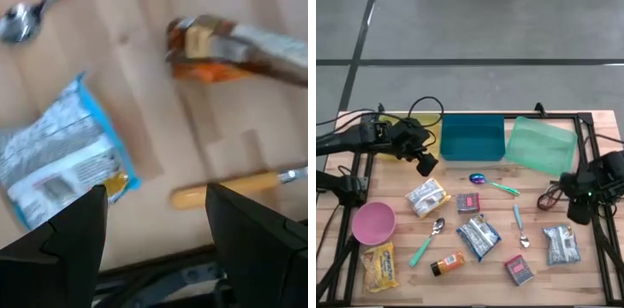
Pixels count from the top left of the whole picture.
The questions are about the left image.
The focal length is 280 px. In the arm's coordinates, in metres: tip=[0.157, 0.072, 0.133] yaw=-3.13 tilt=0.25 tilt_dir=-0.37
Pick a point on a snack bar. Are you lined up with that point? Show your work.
Snack bar: at (253, 49)
Spot straight below the gripper: (186, 131)
Gap right in the picture: about 0.043 m
Gap up in the picture: about 0.064 m
Picture right, in the arm's axes = (cos(yaw), sin(yaw)) = (cos(-3.13), sin(-3.13)) = (-1.000, -0.012)
Picture up, in the arm's axes = (-sin(yaw), cos(yaw)) = (0.012, -1.000)
Move = gap right * picture right + gap up * picture up = 0.043 * (-1.000, -0.012) + 0.064 * (0.012, -1.000) = (-0.042, -0.065) m
New position = tip + move = (0.157, 0.072) + (-0.042, -0.065) = (0.115, 0.007) m
Length of the move = sqrt((-0.042)^2 + (-0.065)^2) = 0.077 m
Lined up (within 0.02 m)? 0.077 >= 0.02, so no
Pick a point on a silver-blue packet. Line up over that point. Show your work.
Silver-blue packet: at (56, 167)
Spot straight below the gripper: (186, 131)
Gap right in the picture: about -0.101 m
Gap up in the picture: about -0.027 m
Picture right, in the arm's axes = (cos(yaw), sin(yaw)) = (cos(-3.13), sin(-3.13)) = (-1.000, -0.012)
Picture up, in the arm's axes = (-sin(yaw), cos(yaw)) = (0.012, -1.000)
Move = gap right * picture right + gap up * picture up = -0.101 * (-1.000, -0.012) + (-0.027) * (0.012, -1.000) = (0.101, 0.028) m
New position = tip + move = (0.157, 0.072) + (0.101, 0.028) = (0.258, 0.100) m
Length of the move = sqrt(0.101^2 + 0.028^2) = 0.105 m
Already lined up (within 0.02 m)? 0.105 >= 0.02, so no
